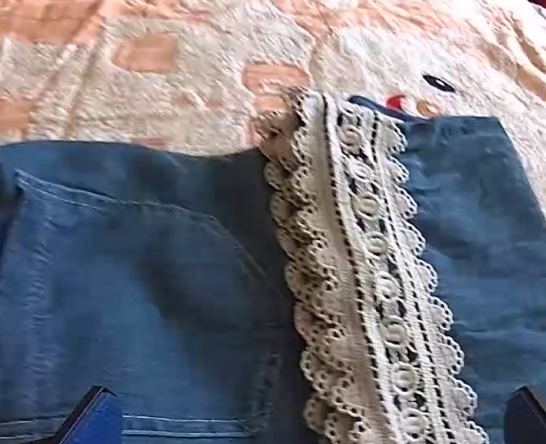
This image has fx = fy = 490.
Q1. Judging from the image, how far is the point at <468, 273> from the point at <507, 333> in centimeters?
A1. 3.7

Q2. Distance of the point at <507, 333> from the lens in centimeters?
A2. 21.4

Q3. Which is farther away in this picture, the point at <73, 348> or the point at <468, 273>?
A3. point at <468, 273>

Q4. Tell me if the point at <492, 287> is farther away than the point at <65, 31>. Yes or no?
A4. no

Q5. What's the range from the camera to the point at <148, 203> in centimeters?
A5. 20.4

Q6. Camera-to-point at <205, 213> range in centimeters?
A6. 21.8

